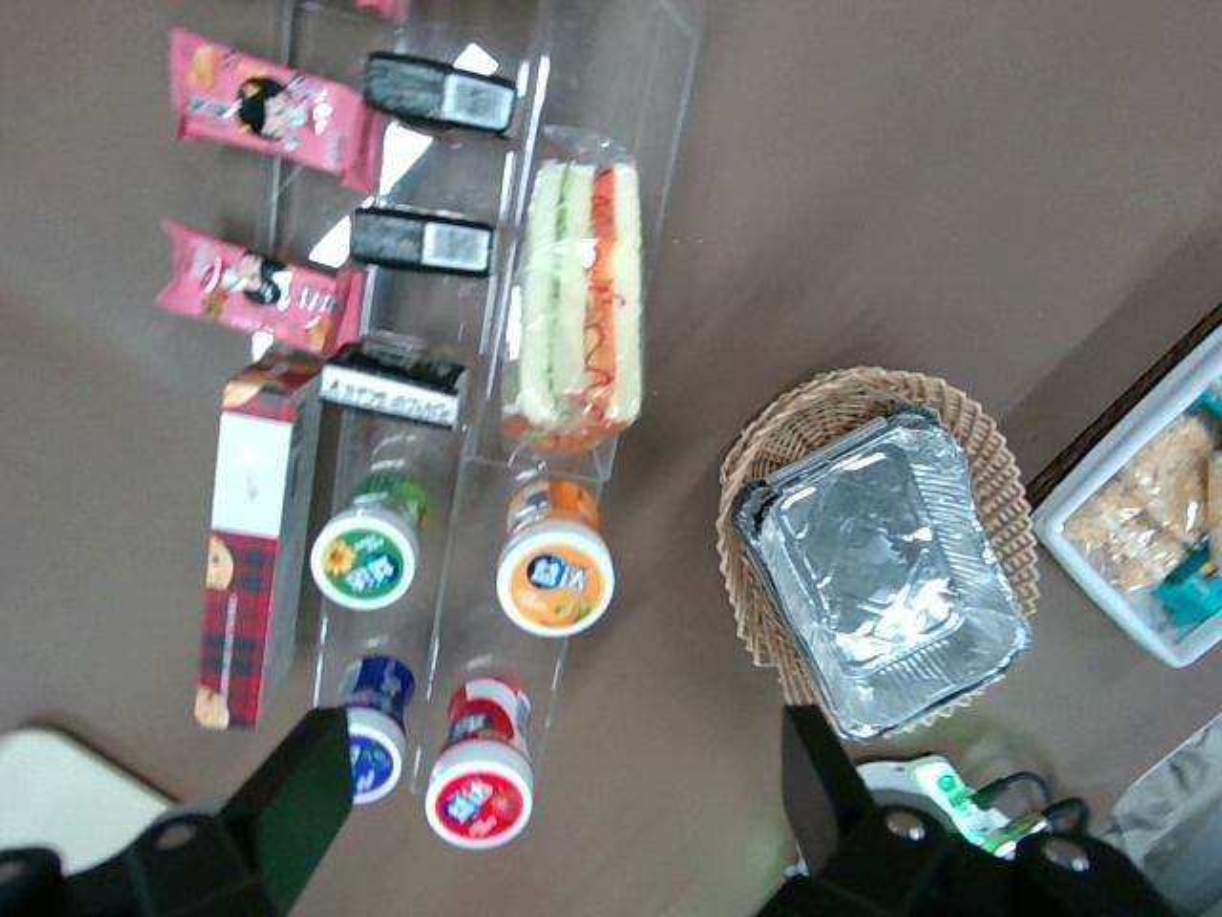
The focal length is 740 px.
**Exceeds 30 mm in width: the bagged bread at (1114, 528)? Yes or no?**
yes

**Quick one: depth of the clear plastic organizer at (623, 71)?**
The clear plastic organizer at (623, 71) sits 485 mm from the camera.

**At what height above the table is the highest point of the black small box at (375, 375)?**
The top of the black small box at (375, 375) is 144 mm above the table.

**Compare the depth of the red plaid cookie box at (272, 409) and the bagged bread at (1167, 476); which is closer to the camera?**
Between the red plaid cookie box at (272, 409) and the bagged bread at (1167, 476), the one that comes first in depth is the red plaid cookie box.

